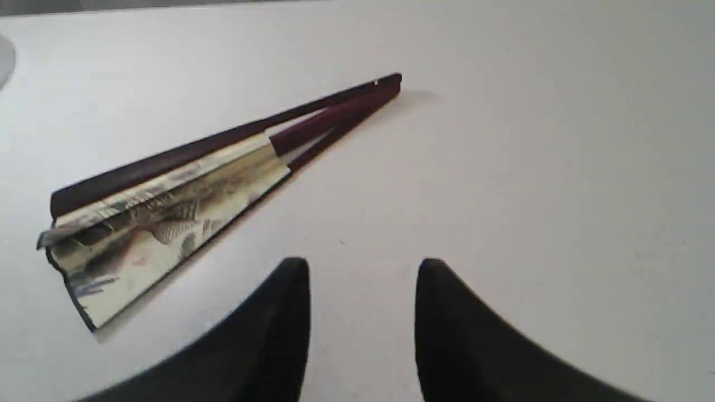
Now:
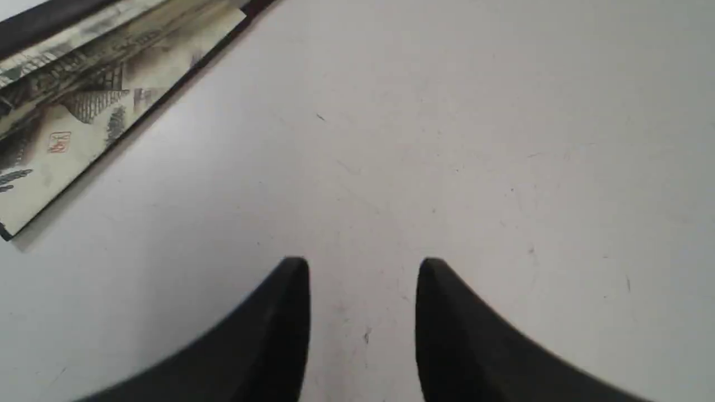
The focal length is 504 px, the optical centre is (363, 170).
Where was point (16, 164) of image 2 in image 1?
[107, 274]
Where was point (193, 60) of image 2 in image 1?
[250, 200]
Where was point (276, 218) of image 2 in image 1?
hidden
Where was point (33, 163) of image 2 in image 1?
[121, 273]
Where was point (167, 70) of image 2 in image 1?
[230, 207]
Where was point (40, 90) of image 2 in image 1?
[136, 219]
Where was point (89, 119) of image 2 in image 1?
[168, 241]
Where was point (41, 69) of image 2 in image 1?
[141, 204]
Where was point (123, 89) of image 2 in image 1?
[195, 220]
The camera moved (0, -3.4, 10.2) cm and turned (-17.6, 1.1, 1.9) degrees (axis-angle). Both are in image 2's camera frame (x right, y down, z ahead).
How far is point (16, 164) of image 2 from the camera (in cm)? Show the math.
Same point in image 1: (107, 274)
Lens distortion: small
Corrected for the turn = (107, 274) rotated by (17.6, -1.1, -1.9) degrees = (100, 126)
Shift in x = 100 − 16 = 84 px
Pixels from centre = 100 − 363 = -263 px
Depth = (focal length × move right − pixels from centre × move ahead) / shift = (504 × 0 − (-263) × 10.2) / 84 = (0 − (-2682.6)) / 84 = 2682.6 / 84 = 31.9 cm
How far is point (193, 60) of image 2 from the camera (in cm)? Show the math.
Same point in image 1: (250, 200)
Lens distortion: small
Corrected for the turn = (250, 200) rotated by (17.6, -1.1, -1.9) degrees = (235, 46)
Shift in x = 235 − 193 = 42 px
Pixels from centre = 235 − 363 = -128 px
Depth = (focal length × move right − pixels from centre × move ahead) / shift = (504 × 0 − (-128) × 10.2) / 42 = (0 − (-1305.6)) / 42 = 1305.6 / 42 = 31.1 cm
